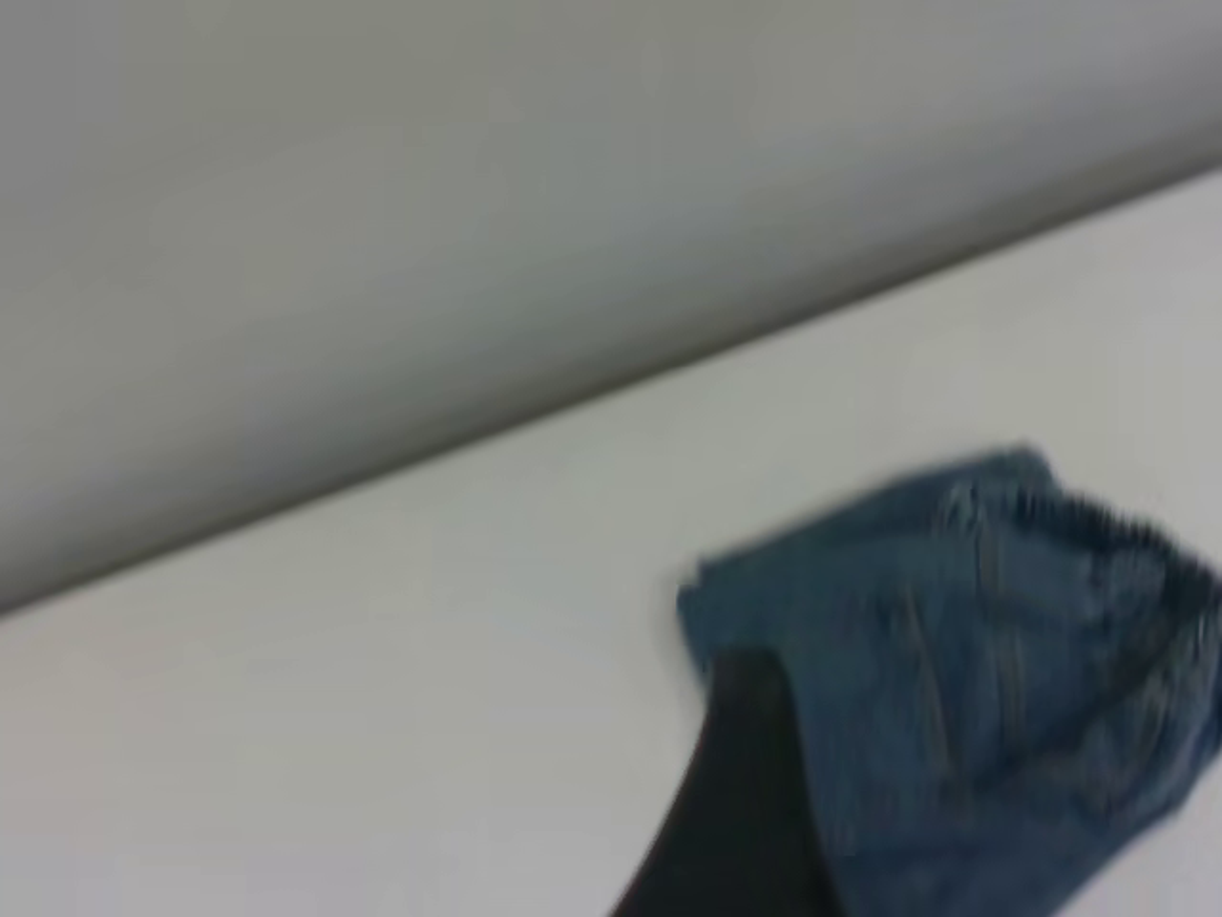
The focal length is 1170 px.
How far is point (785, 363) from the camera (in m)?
0.759
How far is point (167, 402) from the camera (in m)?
0.678
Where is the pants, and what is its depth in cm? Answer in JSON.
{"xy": [955, 669], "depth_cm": 59.8}
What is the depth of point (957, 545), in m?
0.625
